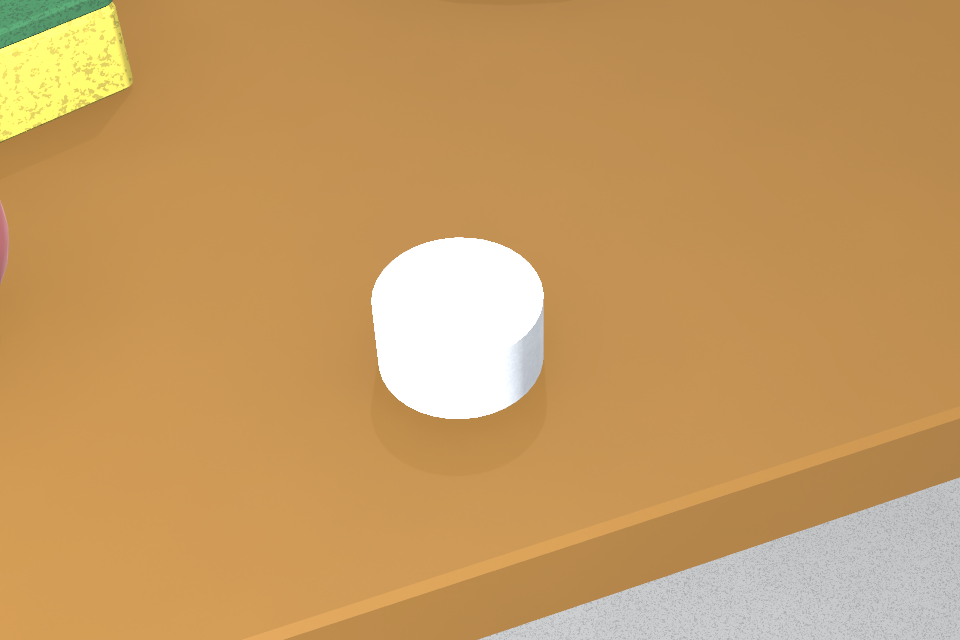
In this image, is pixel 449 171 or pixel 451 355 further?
pixel 449 171

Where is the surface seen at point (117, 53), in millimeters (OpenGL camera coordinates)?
(-107, 79, -455)

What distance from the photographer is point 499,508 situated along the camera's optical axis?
355 millimetres

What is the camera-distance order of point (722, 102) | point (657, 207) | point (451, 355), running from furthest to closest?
1. point (722, 102)
2. point (657, 207)
3. point (451, 355)

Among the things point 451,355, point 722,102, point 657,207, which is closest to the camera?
point 451,355

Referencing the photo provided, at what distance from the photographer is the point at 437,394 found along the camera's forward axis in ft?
1.21

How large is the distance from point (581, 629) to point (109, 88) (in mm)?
759

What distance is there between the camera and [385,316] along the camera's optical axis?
0.37 metres

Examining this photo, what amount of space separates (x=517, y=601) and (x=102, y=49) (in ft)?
0.69

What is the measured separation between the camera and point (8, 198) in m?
0.43

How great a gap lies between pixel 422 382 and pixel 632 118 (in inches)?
4.96

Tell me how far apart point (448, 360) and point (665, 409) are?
56mm

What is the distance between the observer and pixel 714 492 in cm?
35.7

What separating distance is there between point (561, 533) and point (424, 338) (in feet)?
0.18

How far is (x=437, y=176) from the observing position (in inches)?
17.12

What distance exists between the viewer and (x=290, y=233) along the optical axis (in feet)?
1.38

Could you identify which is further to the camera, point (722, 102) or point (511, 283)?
point (722, 102)

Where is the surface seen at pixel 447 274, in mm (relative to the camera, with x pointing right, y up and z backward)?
(-8, 11, -377)

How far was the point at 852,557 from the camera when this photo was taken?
1.17 m

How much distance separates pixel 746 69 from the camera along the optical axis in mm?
464

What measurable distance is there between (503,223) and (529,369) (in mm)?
61

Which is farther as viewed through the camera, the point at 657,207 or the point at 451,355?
the point at 657,207

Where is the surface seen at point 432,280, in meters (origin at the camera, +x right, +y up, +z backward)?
(-0.012, 0.010, -0.376)
